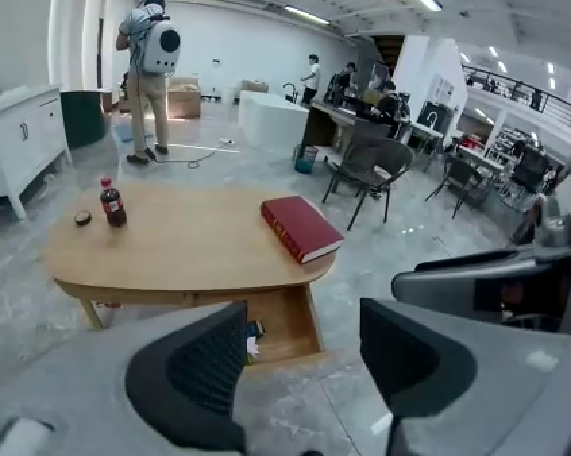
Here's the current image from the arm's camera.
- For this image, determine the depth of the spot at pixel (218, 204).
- 77 centimeters.
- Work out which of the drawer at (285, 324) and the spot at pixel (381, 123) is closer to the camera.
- The drawer at (285, 324).
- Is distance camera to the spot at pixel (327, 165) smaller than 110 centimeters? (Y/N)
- N.
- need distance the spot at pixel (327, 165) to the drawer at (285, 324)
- 230 centimeters.
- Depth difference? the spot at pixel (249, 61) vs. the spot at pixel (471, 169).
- 257 centimeters.
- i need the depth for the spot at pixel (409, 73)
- 323 centimeters.
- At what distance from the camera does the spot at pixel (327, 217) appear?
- 164 centimeters.
